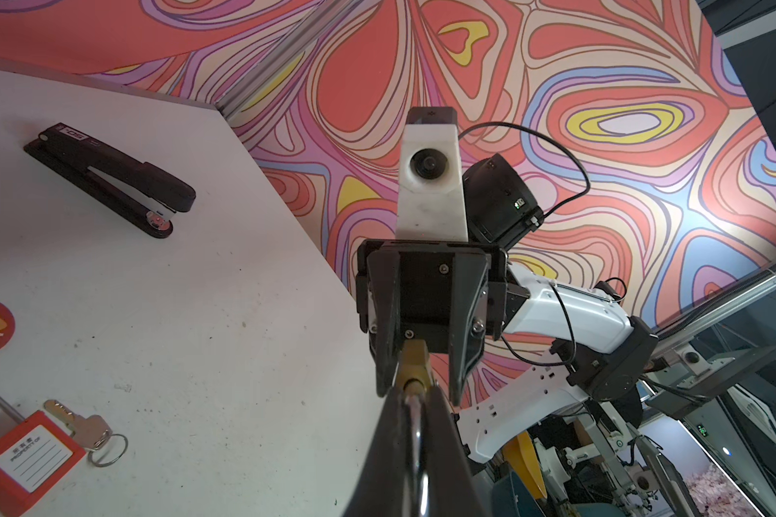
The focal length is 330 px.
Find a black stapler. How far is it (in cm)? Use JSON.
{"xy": [132, 186], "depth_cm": 38.9}
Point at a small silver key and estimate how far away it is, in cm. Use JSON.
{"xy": [90, 428], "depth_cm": 27.1}
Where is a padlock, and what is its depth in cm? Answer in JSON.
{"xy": [24, 463], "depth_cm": 22.1}
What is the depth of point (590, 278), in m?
0.786
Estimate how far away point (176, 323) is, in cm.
38.3
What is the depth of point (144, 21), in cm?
48.6
